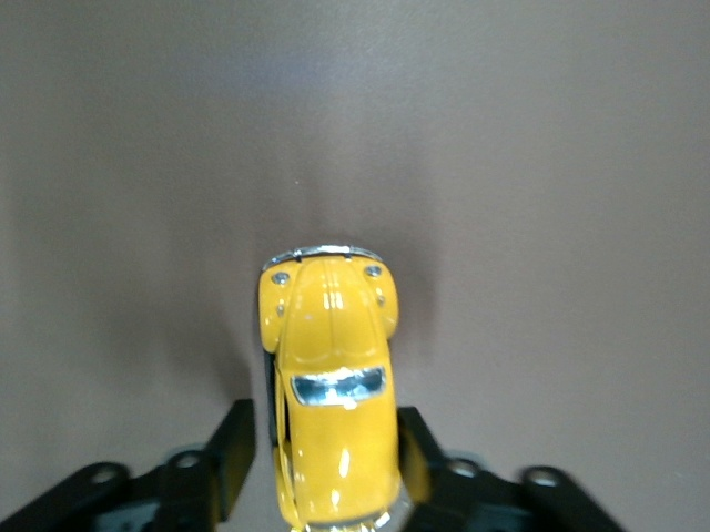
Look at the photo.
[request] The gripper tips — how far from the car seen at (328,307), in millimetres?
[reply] 63 millimetres
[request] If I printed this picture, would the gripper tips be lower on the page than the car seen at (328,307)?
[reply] yes
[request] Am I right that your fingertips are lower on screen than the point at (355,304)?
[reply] yes
